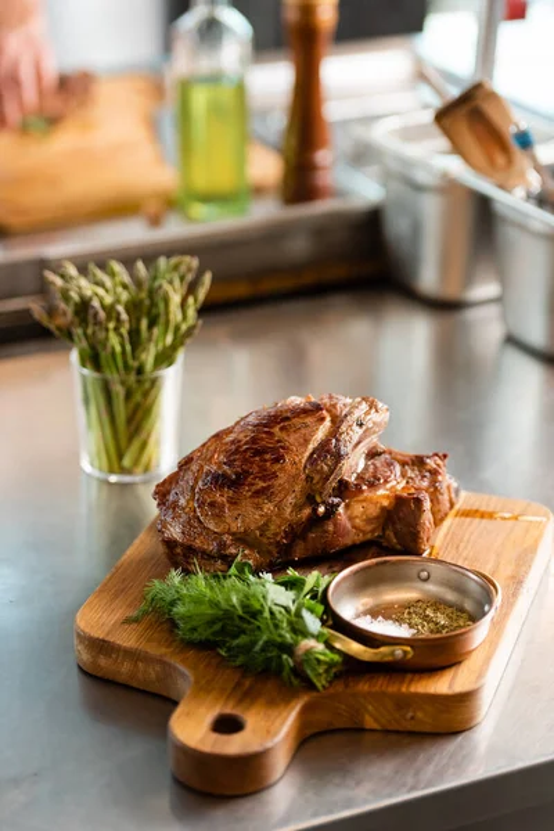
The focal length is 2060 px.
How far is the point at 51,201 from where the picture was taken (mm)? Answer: Depth: 2149 mm.
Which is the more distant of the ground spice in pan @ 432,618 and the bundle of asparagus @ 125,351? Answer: The bundle of asparagus, it's more distant.
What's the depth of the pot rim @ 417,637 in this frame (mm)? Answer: I'd estimate 1390 mm.
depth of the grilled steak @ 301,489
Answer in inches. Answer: I'd say 59 in.
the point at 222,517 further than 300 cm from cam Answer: no
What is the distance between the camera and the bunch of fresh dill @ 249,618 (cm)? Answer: The bunch of fresh dill @ 249,618 sits about 141 cm away.
